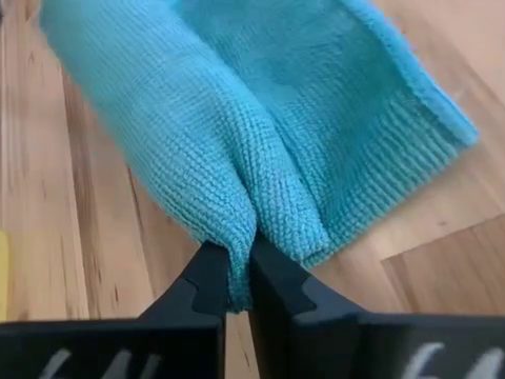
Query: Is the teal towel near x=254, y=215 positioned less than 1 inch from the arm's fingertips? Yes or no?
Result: yes
